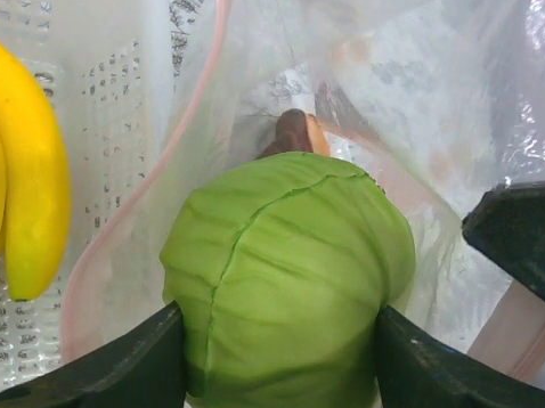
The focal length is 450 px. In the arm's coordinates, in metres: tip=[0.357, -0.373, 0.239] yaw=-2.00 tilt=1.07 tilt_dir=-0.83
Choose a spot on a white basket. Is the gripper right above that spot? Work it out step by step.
White basket: at (91, 37)
Going straight down, the gripper lands at: (282, 311)
Offset right in the image ≈ -0.034 m
Offset up in the image ≈ 0.155 m
Image right, in the arm's axes = (cos(yaw), sin(yaw)) = (cos(-2.00), sin(-2.00)) = (-0.416, -0.909)
Image up, in the arm's axes = (-sin(yaw), cos(yaw)) = (0.909, -0.416)
Move = offset right × image right + offset up × image up = -0.034 × (-0.416, -0.909) + 0.155 × (0.909, -0.416) = (0.155, -0.034) m
New position = tip + move = (0.357, -0.373) + (0.155, -0.034) = (0.512, -0.407) m
Length of the move = √(0.155² + (-0.034)²) = 0.159 m
Lined up (within 0.02 m)? 0.159 ≥ 0.02, so no
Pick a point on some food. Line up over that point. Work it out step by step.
Food: at (286, 255)
Going straight down, the gripper lands at: (282, 311)
Offset right in the image ≈ -0.016 m
Offset up in the image ≈ 0.017 m
Image right, in the arm's axes = (cos(yaw), sin(yaw)) = (cos(-2.00), sin(-2.00)) = (-0.416, -0.909)
Image up, in the arm's axes = (-sin(yaw), cos(yaw)) = (0.909, -0.416)
Move = offset right × image right + offset up × image up = -0.016 × (-0.416, -0.909) + 0.017 × (0.909, -0.416) = (0.022, 0.007) m
New position = tip + move = (0.357, -0.373) + (0.022, 0.007) = (0.379, -0.366) m
Length of the move = √(0.022² + 0.007²) = 0.023 m
Lined up before moving (within 0.02 m)? 0.023 ≥ 0.02, so no
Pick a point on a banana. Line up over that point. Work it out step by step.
Banana: at (38, 213)
Going straight down, the gripper lands at: (282, 311)
Offset right in the image ≈ -0.060 m
Offset up in the image ≈ 0.046 m
Image right, in the arm's axes = (cos(yaw), sin(yaw)) = (cos(-2.00), sin(-2.00)) = (-0.416, -0.909)
Image up, in the arm's axes = (-sin(yaw), cos(yaw)) = (0.909, -0.416)
Move = offset right × image right + offset up × image up = -0.060 × (-0.416, -0.909) + 0.046 × (0.909, -0.416) = (0.067, 0.035) m
New position = tip + move = (0.357, -0.373) + (0.067, 0.035) = (0.424, -0.338) m
Length of the move = √(0.067² + 0.035²) = 0.076 m
Lined up before moving (within 0.02 m)? 0.076 ≥ 0.02, so no
